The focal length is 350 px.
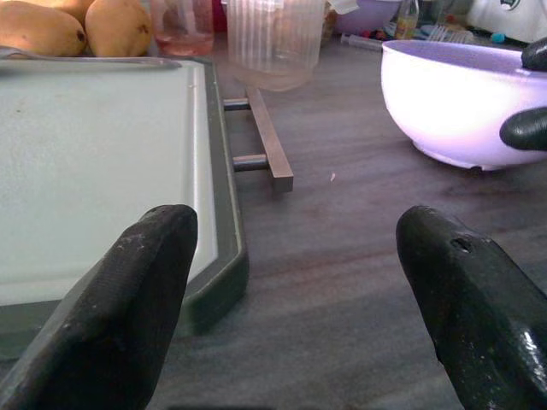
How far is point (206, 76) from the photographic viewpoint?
0.283 meters

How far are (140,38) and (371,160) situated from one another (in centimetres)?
28.3

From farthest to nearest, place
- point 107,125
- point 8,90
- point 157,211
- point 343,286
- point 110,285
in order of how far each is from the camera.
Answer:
1. point 8,90
2. point 107,125
3. point 343,286
4. point 157,211
5. point 110,285

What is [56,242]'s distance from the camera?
0.122 metres

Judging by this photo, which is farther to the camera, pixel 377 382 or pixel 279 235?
pixel 279 235

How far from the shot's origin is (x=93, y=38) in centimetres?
31.6

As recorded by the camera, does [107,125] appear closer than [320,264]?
No

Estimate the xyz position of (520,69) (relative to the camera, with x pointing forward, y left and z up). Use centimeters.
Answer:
(22.2, -15.6, 8.7)

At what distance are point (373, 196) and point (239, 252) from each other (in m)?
0.094

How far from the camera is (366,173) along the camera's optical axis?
8.18 inches

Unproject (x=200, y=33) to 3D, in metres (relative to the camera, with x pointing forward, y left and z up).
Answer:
(0.392, 0.088, 0.195)

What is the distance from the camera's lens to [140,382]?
0.064 metres

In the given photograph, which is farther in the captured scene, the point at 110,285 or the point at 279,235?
the point at 279,235

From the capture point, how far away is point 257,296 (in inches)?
5.23

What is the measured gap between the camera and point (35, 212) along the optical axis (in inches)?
5.30

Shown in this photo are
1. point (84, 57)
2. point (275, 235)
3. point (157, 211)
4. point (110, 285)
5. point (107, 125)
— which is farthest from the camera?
point (84, 57)

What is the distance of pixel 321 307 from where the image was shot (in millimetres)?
130

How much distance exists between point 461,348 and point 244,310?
0.078 metres

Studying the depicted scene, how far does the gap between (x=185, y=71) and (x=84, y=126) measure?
117 mm

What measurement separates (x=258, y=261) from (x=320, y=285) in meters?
0.028

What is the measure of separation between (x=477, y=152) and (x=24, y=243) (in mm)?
210

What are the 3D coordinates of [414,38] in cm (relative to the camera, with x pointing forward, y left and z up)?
(49.0, -19.5, 23.6)

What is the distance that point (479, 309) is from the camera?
0.201 ft
